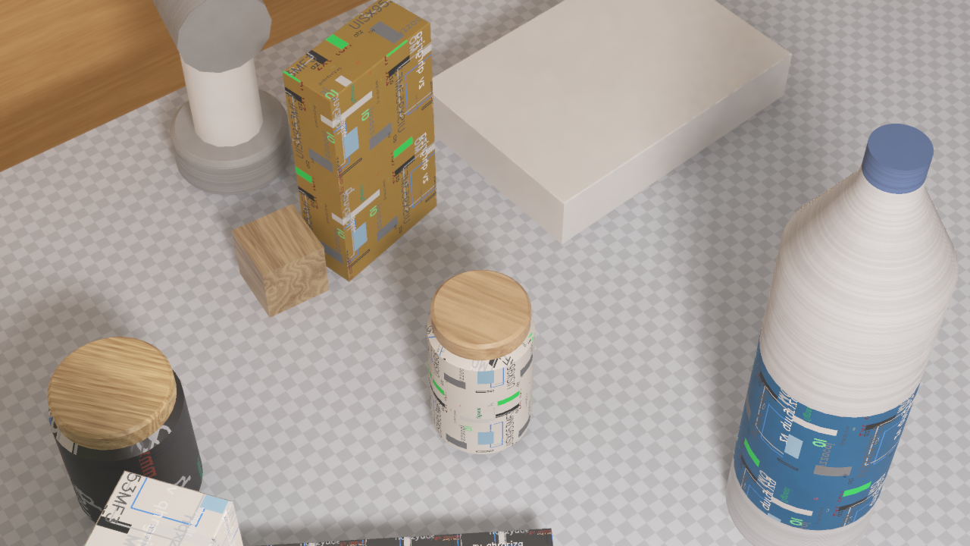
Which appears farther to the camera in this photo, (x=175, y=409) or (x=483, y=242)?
(x=483, y=242)

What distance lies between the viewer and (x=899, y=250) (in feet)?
2.458

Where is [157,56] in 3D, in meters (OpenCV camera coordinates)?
(-0.299, -0.197, 1.448)

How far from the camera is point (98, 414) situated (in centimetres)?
88.5

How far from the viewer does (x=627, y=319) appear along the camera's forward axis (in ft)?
3.479

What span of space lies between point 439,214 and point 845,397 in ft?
1.283

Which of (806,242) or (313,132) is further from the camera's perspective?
(313,132)

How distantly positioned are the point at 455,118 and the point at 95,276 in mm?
273

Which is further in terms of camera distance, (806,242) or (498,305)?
(498,305)

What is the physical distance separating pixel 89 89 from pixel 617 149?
1.829 ft

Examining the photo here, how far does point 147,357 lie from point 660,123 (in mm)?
407

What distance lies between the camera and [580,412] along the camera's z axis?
1.013m

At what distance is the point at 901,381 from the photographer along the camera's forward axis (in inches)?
31.82

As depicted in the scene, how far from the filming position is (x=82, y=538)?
955 millimetres

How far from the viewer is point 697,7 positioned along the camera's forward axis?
3.916ft

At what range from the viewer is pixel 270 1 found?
1489mm

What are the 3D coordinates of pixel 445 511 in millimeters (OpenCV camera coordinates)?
(-24, 145, 967)
